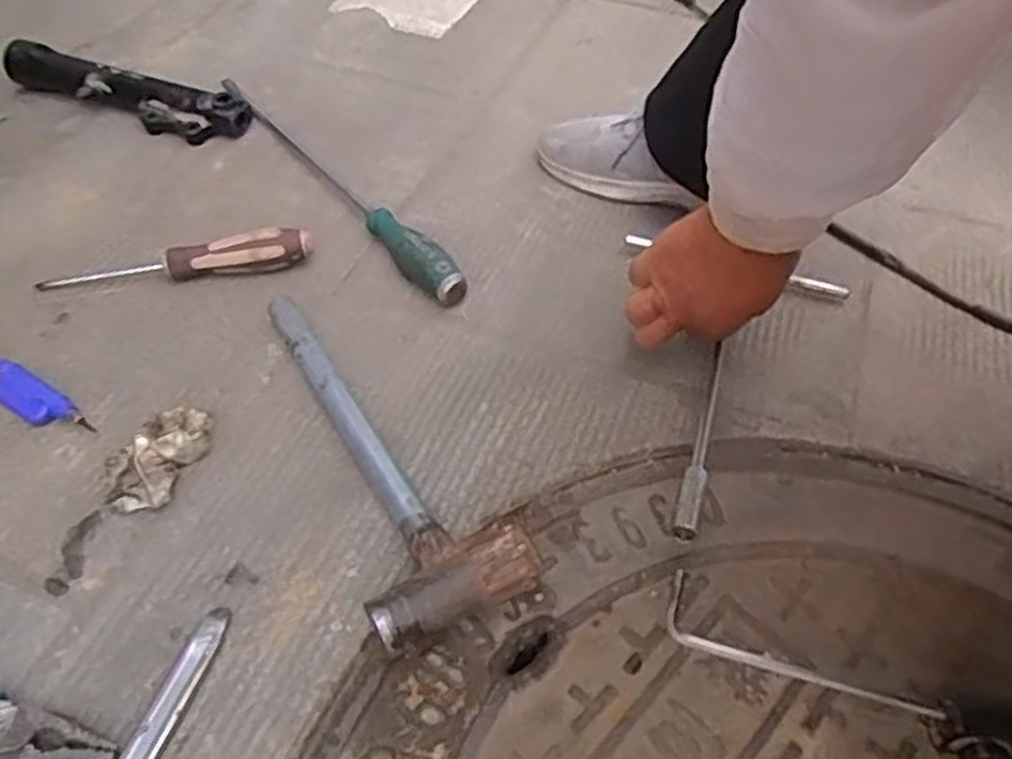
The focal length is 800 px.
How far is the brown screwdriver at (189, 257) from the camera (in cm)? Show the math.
Opposite edges: (37, 282), (309, 248)
Physical span across the view ≈ 21.5 cm
Span in pixels = √((309 - 37)² + (282 - 248)²) = 274 px
Depth = focal length × physical span / span in pixels = 800 × 21.5 / 274 = 62.8 cm
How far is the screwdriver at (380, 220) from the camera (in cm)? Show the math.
Opposite edges: (230, 80), (456, 305)
Physical span across the view ≈ 28.3 cm
Span in pixels = √((456 - 230)² + (305 - 80)²) = 319 px
Depth = focal length × physical span / span in pixels = 800 × 28.3 / 319 = 71.0 cm
